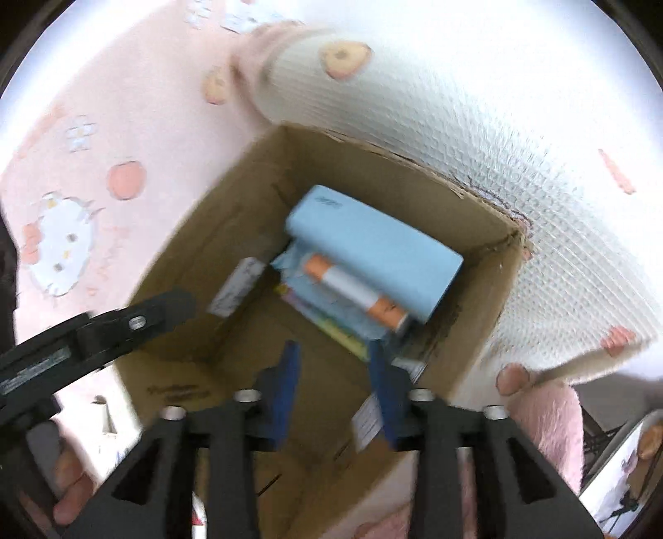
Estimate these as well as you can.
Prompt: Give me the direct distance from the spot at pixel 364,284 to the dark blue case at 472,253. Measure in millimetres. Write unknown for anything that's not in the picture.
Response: unknown

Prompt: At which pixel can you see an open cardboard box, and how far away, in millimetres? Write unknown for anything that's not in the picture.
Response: 232,199, 206 mm

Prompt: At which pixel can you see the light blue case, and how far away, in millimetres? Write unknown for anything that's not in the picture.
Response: 373,253, 188 mm

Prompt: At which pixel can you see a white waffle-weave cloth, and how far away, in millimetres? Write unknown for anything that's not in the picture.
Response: 476,116, 129 mm

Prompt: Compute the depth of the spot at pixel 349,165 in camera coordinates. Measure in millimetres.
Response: ~197 mm.

